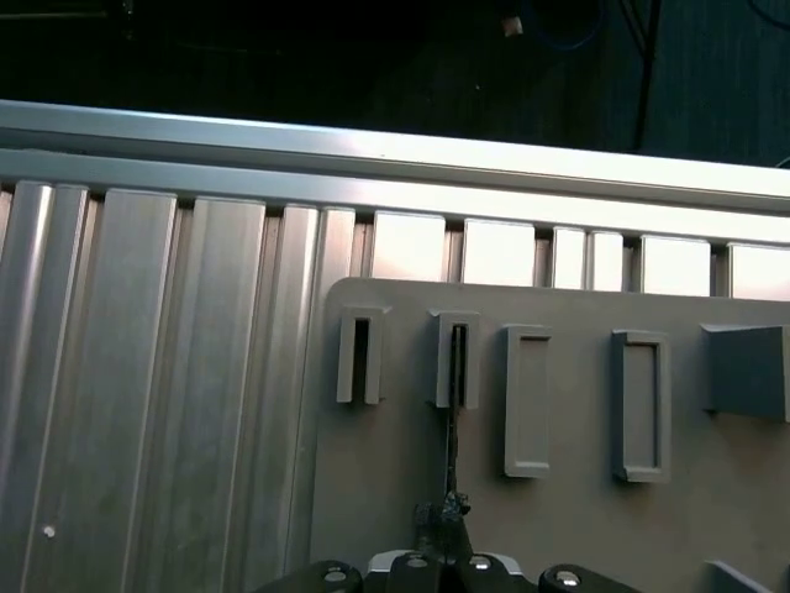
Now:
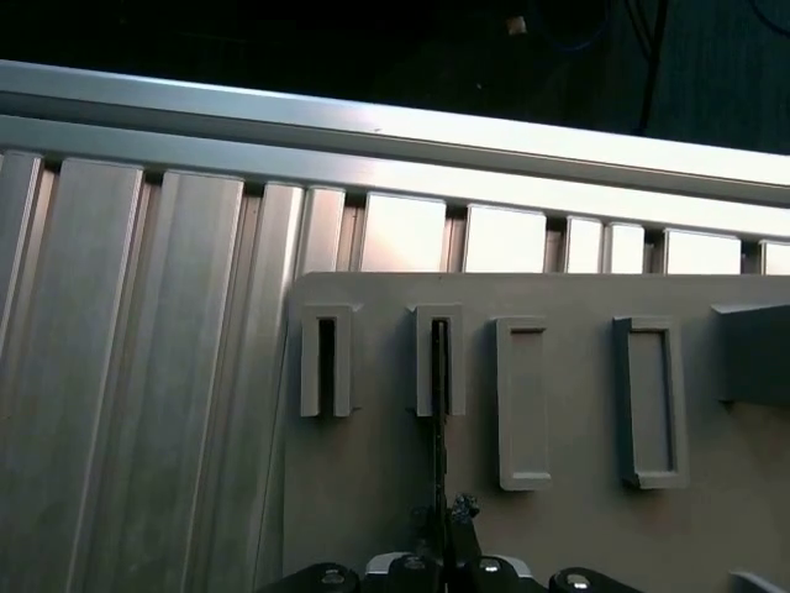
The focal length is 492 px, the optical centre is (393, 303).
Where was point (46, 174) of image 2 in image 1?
[91, 204]
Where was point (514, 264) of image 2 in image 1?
[508, 272]
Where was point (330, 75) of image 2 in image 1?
[331, 82]
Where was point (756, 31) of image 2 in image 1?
[750, 24]
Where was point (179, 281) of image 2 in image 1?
[212, 295]
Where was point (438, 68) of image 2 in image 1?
[437, 71]
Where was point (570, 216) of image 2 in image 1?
[557, 227]
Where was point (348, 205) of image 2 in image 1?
[358, 223]
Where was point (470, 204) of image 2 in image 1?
[467, 219]
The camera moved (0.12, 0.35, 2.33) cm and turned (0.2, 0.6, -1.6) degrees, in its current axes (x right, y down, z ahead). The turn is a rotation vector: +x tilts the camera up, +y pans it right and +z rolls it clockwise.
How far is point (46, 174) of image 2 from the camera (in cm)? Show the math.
Same point in image 1: (91, 204)
Lens distortion: small
With the camera's turn undone = (91, 204) rotated by (-0.2, -0.6, 1.6) degrees = (87, 197)
Disparity in x = 87 − 46 = 41 px
Pixels from centre = 87 − 393 = -306 px
Depth = (focal length × move right − pixels from centre × move ahead) / disparity = (492 × 0.12 − (-306) × 2.33) / 41 = (59.04 − (-712.98)) / 41 = 772.02 / 41 = 18.8 cm
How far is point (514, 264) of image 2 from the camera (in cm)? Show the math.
Same point in image 1: (508, 272)
Lens distortion: small
With the camera's turn undone = (508, 272) rotated by (-0.2, -0.6, 1.6) degrees = (503, 277)
Disparity in y = 277 − 264 = 13 px
Pixels from centre = 277 − 303 = -26 px
Depth = (focal length × move down − pixels from centre × move ahead) / disparity = (492 × 0.35 − (-26) × 2.33) / 13 = (172.2 − (-60.58)) / 13 = 232.78 / 13 = 17.9 cm
